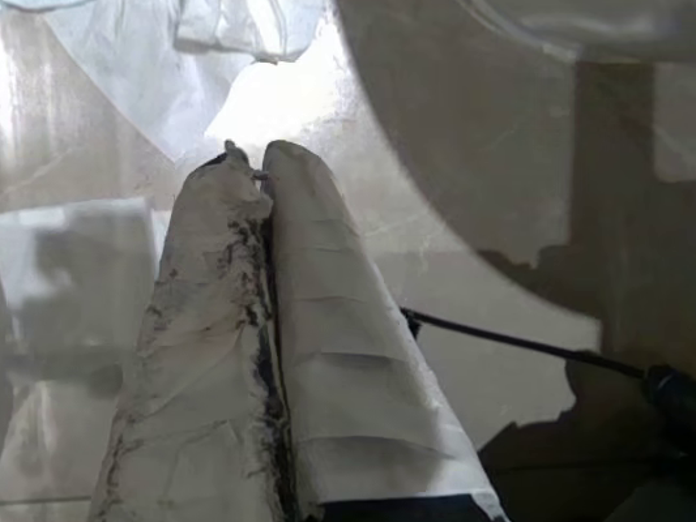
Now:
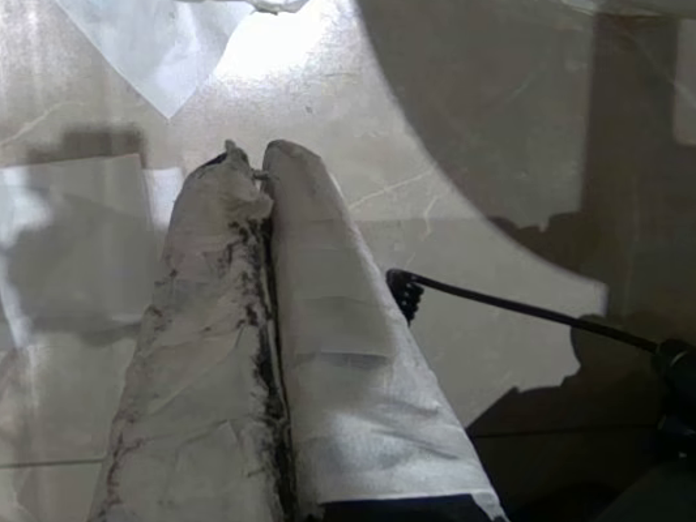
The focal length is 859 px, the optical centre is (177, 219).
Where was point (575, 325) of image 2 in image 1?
[569, 357]
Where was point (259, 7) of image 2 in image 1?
[259, 57]
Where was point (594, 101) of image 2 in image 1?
[578, 143]
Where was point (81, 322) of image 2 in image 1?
[90, 361]
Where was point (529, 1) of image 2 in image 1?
[512, 51]
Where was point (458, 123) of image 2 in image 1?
[450, 165]
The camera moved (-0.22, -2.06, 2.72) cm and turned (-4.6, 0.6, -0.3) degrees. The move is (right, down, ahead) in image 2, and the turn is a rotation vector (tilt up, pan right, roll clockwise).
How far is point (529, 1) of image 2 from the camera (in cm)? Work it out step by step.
In image 1: (512, 51)
Lens distortion: small
Corrected for the turn = (512, 51) rotated by (4.6, -0.6, 0.3) degrees = (509, -19)
Disparity in x = 509 − 529 = -20 px
Pixels from centre = 509 − 177 = 332 px
Depth = (focal length × move right − pixels from centre × move ahead) ÷ disparity = (859 × (-0.22) − 332 × 2.72) ÷ (-20) = (-188.98 − 903.04) ÷ (-20) = -1092.02 ÷ (-20) = 54.6 cm
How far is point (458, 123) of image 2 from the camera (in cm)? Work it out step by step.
In image 1: (450, 165)
Lens distortion: small
Corrected for the turn = (450, 165) rotated by (4.6, -0.6, 0.3) degrees = (443, 97)
Disparity in y = 97 − 123 = -26 px
Pixels from centre = 97 − 219 = -122 px
Depth = (focal length × move down − pixels from centre × move ahead) ÷ disparity = (859 × (-2.06) − (-122) × 2.72) ÷ (-26) = (-1769.54 − (-331.84)) ÷ (-26) = -1437.7 ÷ (-26) = 55.3 cm
